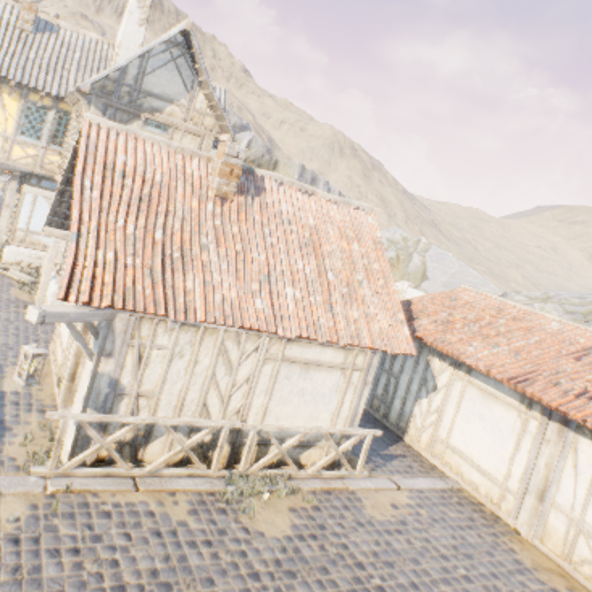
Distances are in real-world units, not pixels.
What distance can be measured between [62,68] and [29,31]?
188cm

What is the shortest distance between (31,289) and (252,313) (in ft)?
36.9

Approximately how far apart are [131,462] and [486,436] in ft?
27.3

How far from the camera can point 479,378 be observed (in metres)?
13.5

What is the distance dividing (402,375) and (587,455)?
18.0 feet

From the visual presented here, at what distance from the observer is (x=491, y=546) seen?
36.9ft

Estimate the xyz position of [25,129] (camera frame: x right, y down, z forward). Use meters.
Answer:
(-10.04, -6.17, 18.09)

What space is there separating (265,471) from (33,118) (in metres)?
15.4

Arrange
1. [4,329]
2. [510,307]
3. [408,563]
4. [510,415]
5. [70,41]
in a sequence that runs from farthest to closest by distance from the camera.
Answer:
[70,41], [510,307], [4,329], [510,415], [408,563]

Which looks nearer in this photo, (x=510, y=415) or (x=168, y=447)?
(x=168, y=447)

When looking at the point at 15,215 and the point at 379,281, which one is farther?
the point at 15,215

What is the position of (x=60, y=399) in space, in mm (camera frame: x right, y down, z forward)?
(-4906, 2078, 10881)

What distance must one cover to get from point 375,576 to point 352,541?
0.83 meters

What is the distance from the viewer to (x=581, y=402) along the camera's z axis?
1095cm

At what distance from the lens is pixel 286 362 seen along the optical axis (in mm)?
10655

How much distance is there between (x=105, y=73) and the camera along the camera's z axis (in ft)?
46.4

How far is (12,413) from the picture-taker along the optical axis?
10.2 m

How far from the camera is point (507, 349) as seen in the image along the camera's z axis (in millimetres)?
13340

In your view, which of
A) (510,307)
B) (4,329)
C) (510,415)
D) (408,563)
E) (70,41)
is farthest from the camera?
(70,41)

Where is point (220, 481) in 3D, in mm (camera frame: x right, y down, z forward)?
(-1455, 3419, 10199)

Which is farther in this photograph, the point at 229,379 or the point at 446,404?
the point at 446,404

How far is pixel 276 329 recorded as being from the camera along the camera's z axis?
33.5 feet

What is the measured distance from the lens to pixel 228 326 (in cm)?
971
